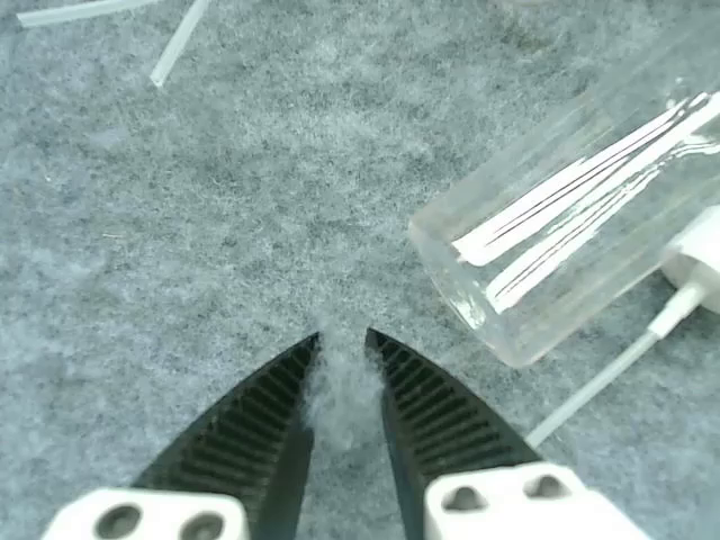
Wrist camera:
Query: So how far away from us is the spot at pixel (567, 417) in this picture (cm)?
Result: 13.1
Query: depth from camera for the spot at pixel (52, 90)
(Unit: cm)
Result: 14.5
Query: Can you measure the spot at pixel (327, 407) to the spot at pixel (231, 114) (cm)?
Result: 8.5
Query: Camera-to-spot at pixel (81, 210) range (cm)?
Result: 14.1
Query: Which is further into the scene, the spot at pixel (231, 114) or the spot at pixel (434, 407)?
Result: spot at pixel (231, 114)
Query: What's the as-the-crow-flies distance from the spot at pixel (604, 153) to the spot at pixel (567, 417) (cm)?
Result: 7.1
